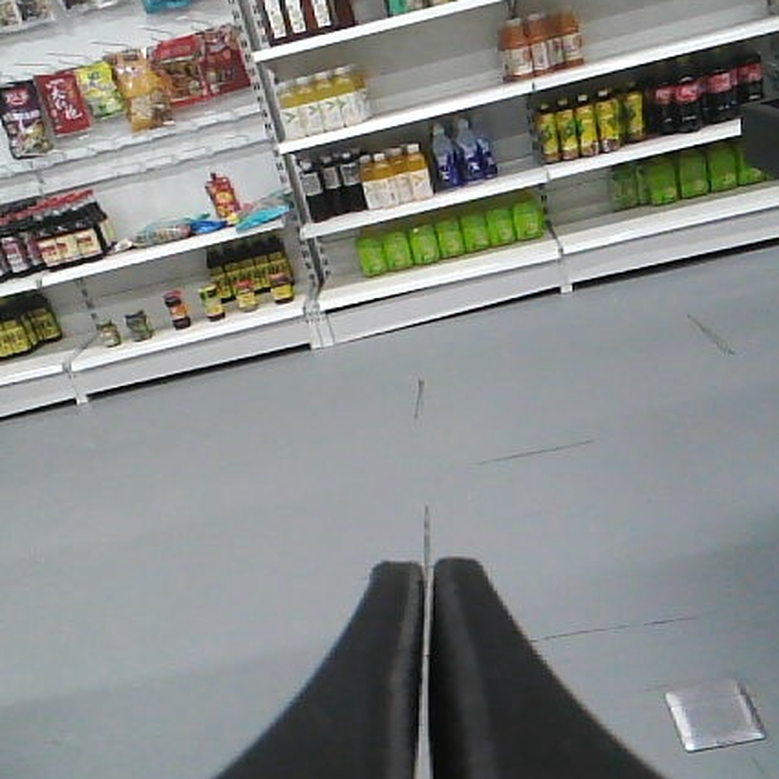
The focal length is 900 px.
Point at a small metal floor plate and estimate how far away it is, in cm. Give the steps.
Location: (714, 714)
Edge pixels: (675, 723), (753, 707)
Span in the image = sqrt((753 - 675)^2 + (723 - 707)^2) = 80 px
Physical span ≈ 11.6 cm
Depth = focal length * physical span / span in the image = 900 * 11.6 / 80 = 130.5 cm
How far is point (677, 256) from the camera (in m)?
3.183
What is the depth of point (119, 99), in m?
3.330
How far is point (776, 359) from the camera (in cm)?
235.3
